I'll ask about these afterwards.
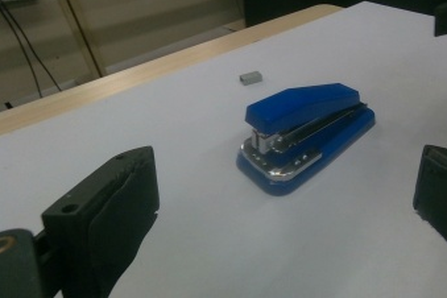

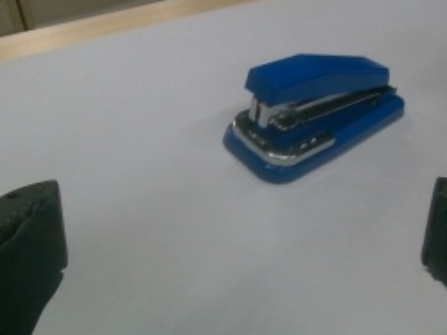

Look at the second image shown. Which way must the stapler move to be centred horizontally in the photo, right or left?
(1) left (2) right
1

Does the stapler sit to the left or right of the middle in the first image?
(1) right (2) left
1

